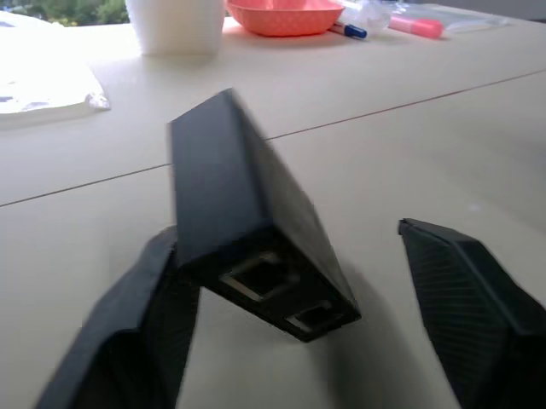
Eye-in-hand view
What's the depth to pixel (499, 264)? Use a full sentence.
The distance from the camera to pixel (499, 264) is 69 mm.
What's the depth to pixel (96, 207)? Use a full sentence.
The distance from the camera to pixel (96, 207) is 155 mm.
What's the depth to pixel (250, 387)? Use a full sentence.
The distance from the camera to pixel (250, 387) is 94 mm.
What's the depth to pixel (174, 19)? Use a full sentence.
The distance from the camera to pixel (174, 19) is 316 mm.
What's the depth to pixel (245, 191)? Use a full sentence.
The distance from the camera to pixel (245, 191) is 71 mm.
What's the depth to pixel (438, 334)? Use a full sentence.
The distance from the camera to pixel (438, 334) is 77 mm.
